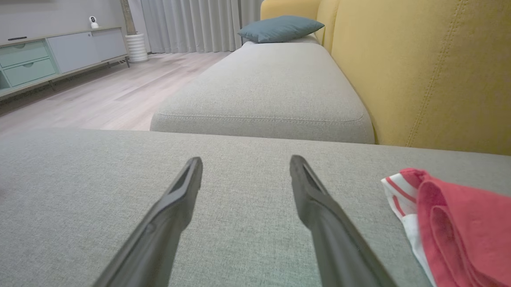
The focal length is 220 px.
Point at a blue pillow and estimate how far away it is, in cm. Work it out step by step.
Pixel: (287, 28)
Edge pixels: (243, 37), (317, 21)
Apparent size = sqrt((317 - 243)^2 + (37 - 21)^2) = 76 px
Real size ≈ 52.7 cm
Distance from the camera = focal length * real size / apparent size = 220 * 52.7 / 76 = 152.6 cm
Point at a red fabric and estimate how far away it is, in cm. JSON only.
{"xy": [471, 219], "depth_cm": 12.2}
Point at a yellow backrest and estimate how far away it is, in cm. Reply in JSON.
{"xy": [426, 49], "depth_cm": 34.4}
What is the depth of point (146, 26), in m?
3.619
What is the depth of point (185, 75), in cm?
226.5
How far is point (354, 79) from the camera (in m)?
0.707
